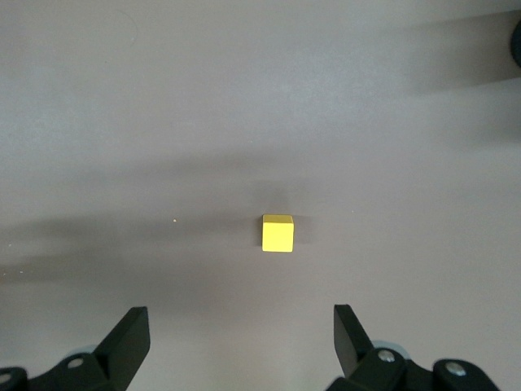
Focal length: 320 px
Test: the yellow block at (278, 226) width greater than 2.8 centimeters?
Yes.
Looking at this photo, what's the depth of the yellow block at (278, 226), in centimeters? Answer in a sentence.
The depth is 51.2 centimeters.
